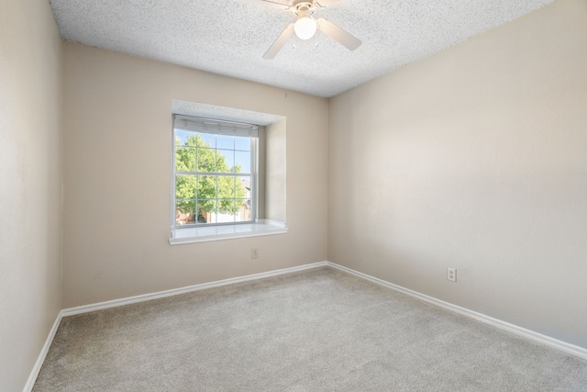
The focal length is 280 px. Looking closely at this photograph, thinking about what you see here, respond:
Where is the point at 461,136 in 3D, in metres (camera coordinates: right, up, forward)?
(1.45, 0.51, 2.44)

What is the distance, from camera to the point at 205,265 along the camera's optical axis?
308 centimetres

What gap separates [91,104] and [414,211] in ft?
10.4

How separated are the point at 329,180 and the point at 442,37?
6.81ft

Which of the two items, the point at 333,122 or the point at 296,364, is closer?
the point at 296,364

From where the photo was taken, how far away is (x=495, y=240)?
2227mm

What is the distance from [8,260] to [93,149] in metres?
1.53

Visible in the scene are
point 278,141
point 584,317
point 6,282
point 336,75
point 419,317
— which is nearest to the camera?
point 6,282

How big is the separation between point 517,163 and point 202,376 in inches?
101

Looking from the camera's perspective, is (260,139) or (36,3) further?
(260,139)

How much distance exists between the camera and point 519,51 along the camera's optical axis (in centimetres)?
208

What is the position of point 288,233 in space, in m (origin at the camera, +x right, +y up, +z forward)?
(-0.07, -0.49, 3.67)

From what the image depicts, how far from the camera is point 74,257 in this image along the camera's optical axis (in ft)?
8.04

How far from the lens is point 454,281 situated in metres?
2.50

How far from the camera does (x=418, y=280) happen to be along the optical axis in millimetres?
2795

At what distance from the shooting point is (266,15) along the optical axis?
205 cm

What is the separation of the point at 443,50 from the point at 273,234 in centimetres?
260

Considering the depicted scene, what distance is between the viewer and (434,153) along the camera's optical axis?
2.66m

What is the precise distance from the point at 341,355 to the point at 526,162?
1.89m

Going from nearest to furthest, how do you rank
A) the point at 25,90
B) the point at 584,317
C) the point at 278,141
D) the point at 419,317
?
the point at 25,90 < the point at 584,317 < the point at 419,317 < the point at 278,141

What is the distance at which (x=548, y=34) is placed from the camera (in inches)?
76.7

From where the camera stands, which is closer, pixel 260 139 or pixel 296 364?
pixel 296 364

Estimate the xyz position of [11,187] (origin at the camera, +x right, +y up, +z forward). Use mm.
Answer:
(-1281, 37, 1287)
